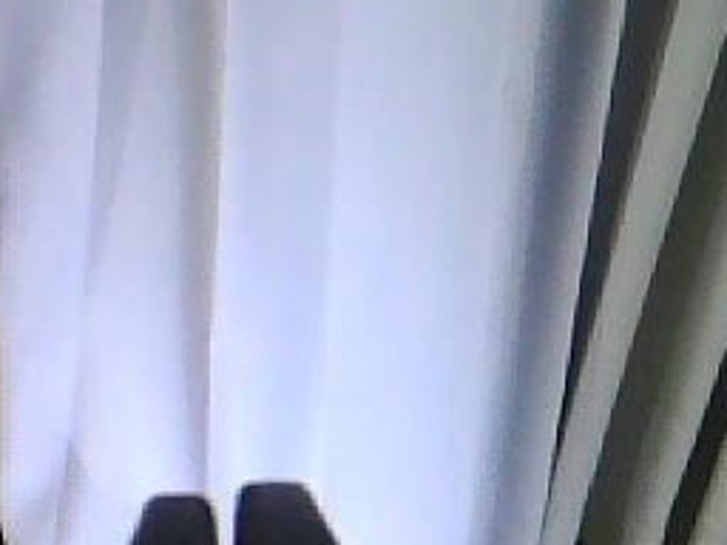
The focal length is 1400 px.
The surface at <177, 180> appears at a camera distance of 104.0 cm.
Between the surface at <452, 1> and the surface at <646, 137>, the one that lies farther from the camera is the surface at <646, 137>.
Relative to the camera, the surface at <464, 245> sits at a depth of 108.6 cm.
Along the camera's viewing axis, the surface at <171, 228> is 105.5 cm out.
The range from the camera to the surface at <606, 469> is 142.6 cm.
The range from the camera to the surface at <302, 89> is 101.9 cm.
